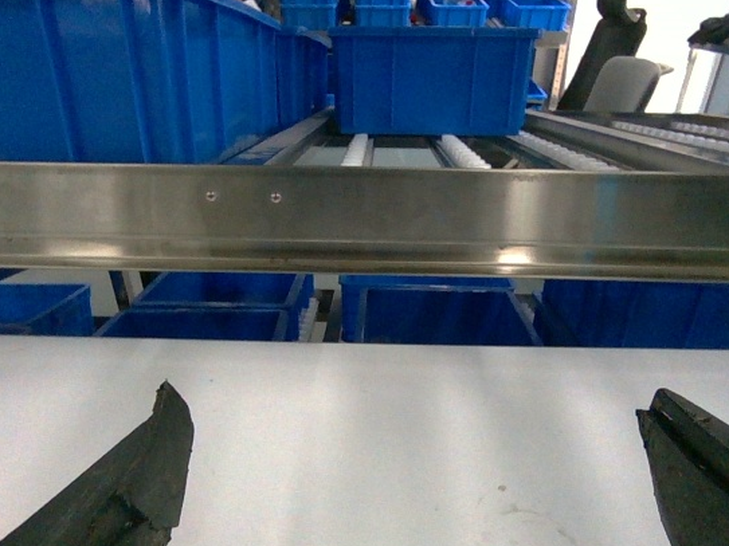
The actual distance between point (375, 44) and point (717, 392) is close to 26.9 inches.
The scene depth at point (35, 543) is 2.5 inches.
The distance separating point (501, 384) and point (490, 299) is roughly 27.4 inches.
As far as I can tell, point (490, 299) is 46.5 inches from the camera.
Depth comparison of point (508, 81) and point (501, 384): the farther is point (508, 81).
From where the picture was taken, point (717, 392) is about 19.4 inches away.
